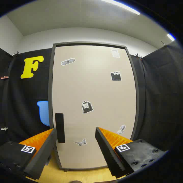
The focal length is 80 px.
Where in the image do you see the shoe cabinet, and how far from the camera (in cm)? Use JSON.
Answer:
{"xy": [93, 102], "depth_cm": 31.1}

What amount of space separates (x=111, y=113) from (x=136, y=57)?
123.8 centimetres

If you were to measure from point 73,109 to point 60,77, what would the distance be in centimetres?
14.9

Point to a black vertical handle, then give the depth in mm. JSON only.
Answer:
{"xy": [60, 127], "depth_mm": 275}

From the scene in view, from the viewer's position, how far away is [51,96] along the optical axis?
0.29m

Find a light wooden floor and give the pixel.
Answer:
(73, 175)

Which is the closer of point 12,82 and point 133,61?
point 12,82

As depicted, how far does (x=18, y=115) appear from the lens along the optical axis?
59.6cm

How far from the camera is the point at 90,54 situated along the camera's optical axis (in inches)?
13.45

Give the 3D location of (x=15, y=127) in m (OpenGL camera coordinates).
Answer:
(-0.813, -0.466, -0.542)

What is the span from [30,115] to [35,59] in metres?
0.74

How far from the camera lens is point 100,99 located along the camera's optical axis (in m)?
0.32

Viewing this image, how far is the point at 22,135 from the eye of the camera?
55.4 centimetres

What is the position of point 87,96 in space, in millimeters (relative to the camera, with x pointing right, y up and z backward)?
(-13, -20, -311)

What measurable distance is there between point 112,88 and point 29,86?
820mm

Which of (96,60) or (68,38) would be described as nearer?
(96,60)

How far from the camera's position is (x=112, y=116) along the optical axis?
0.31m

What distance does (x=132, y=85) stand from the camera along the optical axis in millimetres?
339

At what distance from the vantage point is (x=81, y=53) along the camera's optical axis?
0.34 meters

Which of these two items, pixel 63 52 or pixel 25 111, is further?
pixel 25 111
